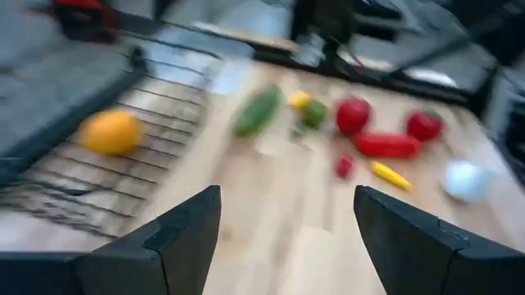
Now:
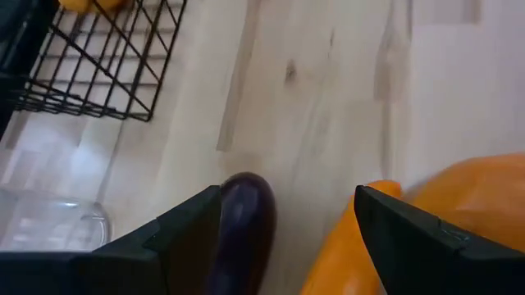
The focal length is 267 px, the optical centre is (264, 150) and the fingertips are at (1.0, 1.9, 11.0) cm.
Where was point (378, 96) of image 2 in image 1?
[273, 262]
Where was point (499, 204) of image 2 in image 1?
out of view
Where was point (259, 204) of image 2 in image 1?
out of view
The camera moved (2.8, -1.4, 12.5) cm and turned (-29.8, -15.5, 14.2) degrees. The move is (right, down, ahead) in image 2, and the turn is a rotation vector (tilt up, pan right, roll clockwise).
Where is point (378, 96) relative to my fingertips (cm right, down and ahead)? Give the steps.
Same point in image 1: (273, 262)
Lens distortion: small
Without the rotation = (273, 262) rotated by (29.8, 15.5, -14.2) degrees = (356, 105)
Parallax in x = 356 - 378 = -22 px
Pixels from centre = 356 - 264 = 92 px
Depth = (focal length * move right - pixels from centre * move ahead) / parallax = (267 * 2.8 - 92 * 12.5) / (-22) = (747.6 - 1150) / (-22) = -402.4 / (-22) = 18.3 cm
Right of the camera = (x - centre x) * depth / focal length = (378 - 264) * 18.3 / 267 = 7.8 cm
Down from the camera = (y - centre y) * depth / focal length = (96 - 150) * 18.3 / 267 = -3.7 cm
From the fingertips = (right, down, depth) - fingertips = (7.8, -3.7, 18.3) - (1.0, 1.9, 11.0) = (6.8, -5.6, 7.3) cm
If I closed now, would that point be between the fingertips? no
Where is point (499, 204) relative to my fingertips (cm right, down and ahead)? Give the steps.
Same point in image 1: out of view, so can't triangulate
Estimated depth ~ 10.9 cm
Right of the camera = (x - centre x) * depth / focal length = (499 - 264) * 10.9 / 267 = 9.6 cm
Down from the camera = (y - centre y) * depth / focal length = (204 - 150) * 10.9 / 267 = 2.2 cm
From the fingertips = (right, down, depth) - fingertips = (9.6, 2.2, 10.9) - (1.0, 1.9, 11.0) = (8.6, 0.3, -0.1) cm
If I closed now, would that point be between the fingertips? no
